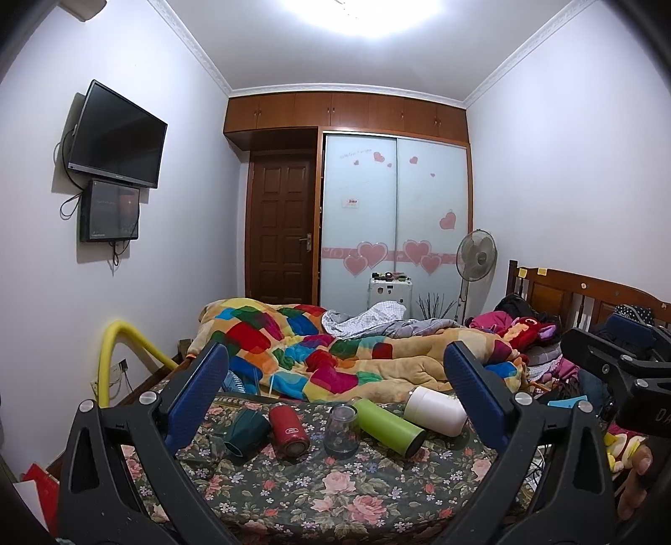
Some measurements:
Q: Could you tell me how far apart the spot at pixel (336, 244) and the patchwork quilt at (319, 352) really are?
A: 1601 millimetres.
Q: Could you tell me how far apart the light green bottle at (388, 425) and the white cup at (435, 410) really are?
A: 106 millimetres.
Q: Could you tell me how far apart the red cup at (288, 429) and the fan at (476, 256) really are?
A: 1967 millimetres.
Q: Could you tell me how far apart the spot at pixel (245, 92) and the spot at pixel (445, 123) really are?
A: 2199 millimetres.
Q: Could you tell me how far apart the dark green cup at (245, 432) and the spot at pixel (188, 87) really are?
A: 2291 millimetres.
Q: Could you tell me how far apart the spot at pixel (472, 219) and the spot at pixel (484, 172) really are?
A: 520 millimetres.
